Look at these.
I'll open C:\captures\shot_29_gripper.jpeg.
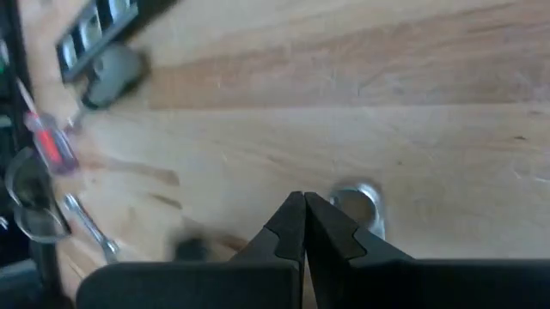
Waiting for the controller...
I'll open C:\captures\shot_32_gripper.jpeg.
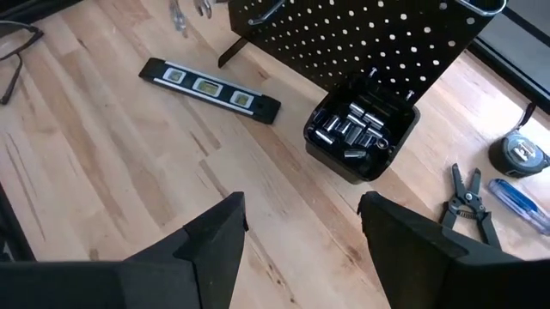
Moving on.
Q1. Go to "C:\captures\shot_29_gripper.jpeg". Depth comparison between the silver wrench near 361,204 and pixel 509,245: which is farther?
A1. the silver wrench near 361,204

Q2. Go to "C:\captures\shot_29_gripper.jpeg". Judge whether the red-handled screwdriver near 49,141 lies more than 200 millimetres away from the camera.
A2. yes

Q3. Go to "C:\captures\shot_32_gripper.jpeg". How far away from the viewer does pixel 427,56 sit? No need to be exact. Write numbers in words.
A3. two hundred eighty-three millimetres

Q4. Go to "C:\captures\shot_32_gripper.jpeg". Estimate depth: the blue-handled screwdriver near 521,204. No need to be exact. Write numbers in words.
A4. three hundred eighty-three millimetres

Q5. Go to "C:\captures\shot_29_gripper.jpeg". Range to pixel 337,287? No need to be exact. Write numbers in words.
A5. sixty-five millimetres

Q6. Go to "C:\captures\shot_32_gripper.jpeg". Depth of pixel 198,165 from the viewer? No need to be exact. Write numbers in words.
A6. four hundred millimetres

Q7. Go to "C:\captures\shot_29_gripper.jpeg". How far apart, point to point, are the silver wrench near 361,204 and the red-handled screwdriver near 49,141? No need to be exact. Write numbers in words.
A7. three hundred seventy-nine millimetres

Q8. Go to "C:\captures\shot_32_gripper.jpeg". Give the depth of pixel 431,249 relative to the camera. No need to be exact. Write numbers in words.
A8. sixty-four millimetres

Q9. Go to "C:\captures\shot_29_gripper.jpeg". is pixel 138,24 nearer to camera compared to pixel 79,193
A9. yes

